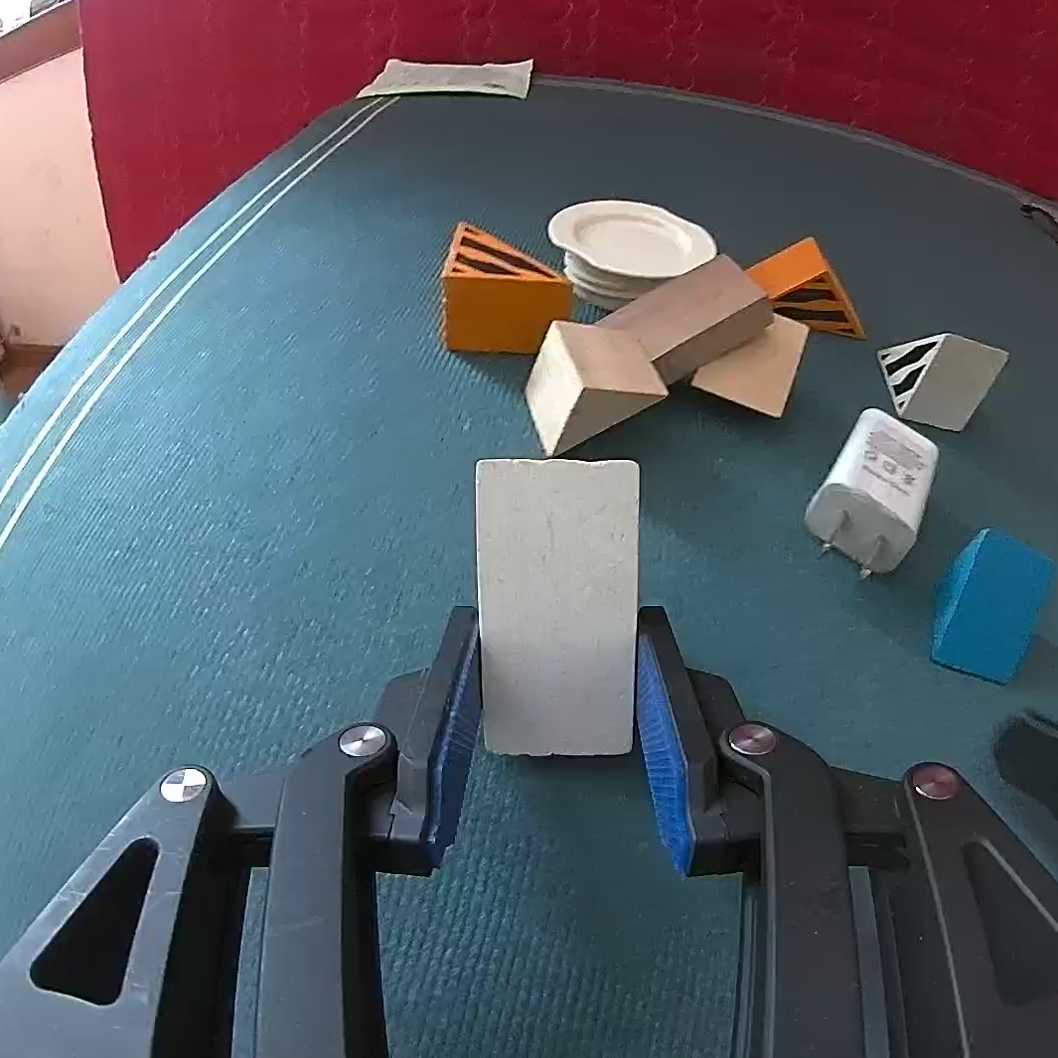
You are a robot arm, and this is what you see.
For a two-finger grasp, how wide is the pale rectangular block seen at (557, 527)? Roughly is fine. approx. 29 mm
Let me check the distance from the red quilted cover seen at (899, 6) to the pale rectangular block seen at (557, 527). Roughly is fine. approx. 647 mm
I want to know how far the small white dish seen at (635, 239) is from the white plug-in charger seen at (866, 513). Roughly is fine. approx. 143 mm
